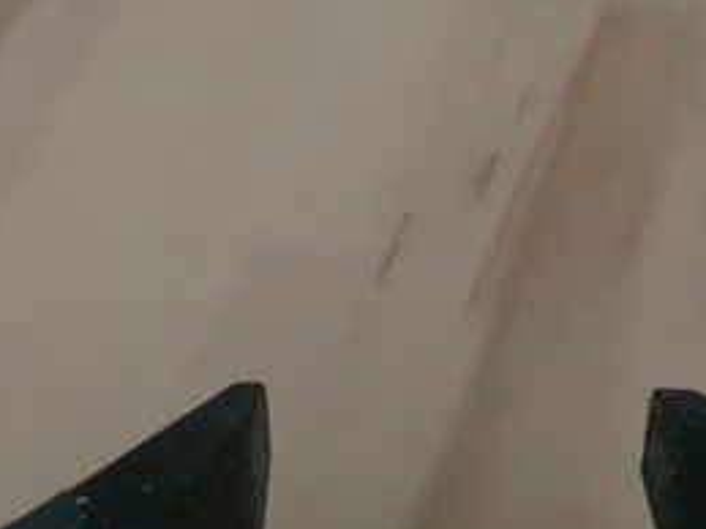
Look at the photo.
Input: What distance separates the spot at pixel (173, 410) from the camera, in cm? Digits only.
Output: 15.3
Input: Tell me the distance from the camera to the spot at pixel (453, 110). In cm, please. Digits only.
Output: 17.0
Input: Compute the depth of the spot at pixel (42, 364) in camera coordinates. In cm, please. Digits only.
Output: 15.8
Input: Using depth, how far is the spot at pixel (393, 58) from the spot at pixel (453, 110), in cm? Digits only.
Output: 1.6
